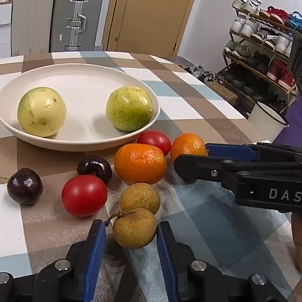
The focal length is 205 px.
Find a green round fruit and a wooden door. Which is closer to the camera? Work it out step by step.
Green round fruit: at (129, 108), depth ≈ 21.8 cm
Wooden door: at (152, 8), depth ≈ 177.0 cm
Depths: 21.8 < 177.0
Answer: green round fruit
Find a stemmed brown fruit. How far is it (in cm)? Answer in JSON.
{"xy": [134, 227], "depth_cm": 12.8}
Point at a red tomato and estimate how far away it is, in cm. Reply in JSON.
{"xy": [84, 196], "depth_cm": 15.2}
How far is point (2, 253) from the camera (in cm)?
12.8
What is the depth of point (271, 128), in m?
1.112
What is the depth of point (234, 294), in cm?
6.1
